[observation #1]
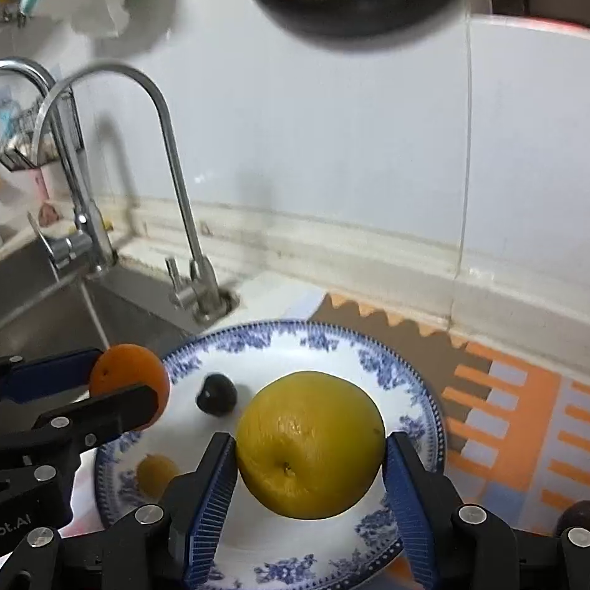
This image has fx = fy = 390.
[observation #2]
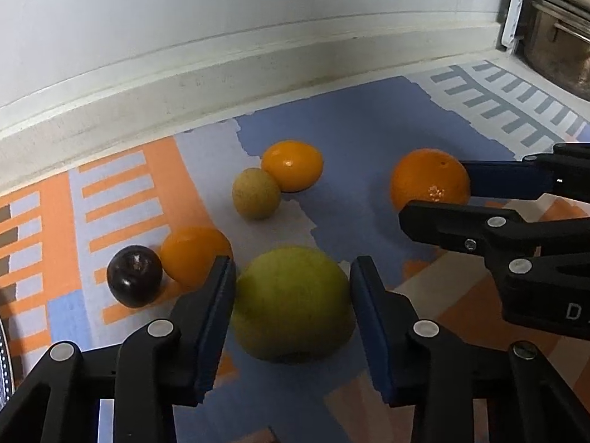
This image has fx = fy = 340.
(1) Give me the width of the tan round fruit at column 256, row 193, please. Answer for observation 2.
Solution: 3 cm.
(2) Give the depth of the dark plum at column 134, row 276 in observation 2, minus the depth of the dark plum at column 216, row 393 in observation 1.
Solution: -10 cm.
